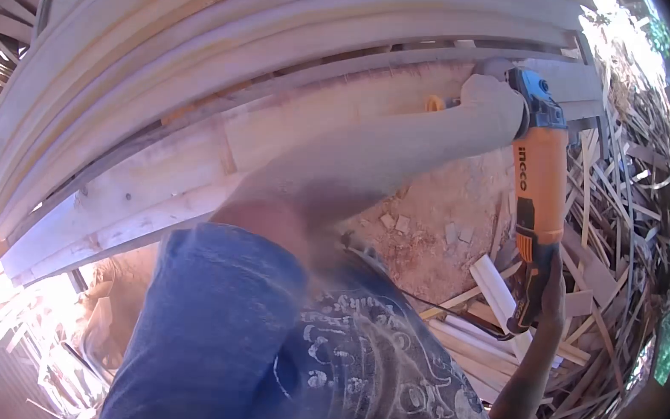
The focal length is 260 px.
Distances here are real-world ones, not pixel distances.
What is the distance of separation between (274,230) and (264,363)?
0.084 m

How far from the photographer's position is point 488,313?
53.37 inches

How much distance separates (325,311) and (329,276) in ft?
0.312

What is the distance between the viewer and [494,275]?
1.333 m

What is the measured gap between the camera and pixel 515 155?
0.324 m

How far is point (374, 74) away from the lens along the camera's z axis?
0.354 m

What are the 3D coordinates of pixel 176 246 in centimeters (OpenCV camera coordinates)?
(-10.3, 2.4, 14.8)

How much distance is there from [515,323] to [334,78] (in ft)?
1.701

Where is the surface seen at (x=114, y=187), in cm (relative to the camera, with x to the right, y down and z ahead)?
(-39.4, -4.5, 34.6)

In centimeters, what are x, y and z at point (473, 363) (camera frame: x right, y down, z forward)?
(94.2, 99.7, 133.9)

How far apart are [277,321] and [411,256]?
4.486ft

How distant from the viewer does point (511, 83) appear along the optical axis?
0.298m

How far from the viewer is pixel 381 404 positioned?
0.470 ft

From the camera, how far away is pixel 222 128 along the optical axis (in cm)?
35.3

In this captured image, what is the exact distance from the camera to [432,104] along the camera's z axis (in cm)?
27.4

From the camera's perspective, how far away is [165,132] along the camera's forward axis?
40.8 centimetres
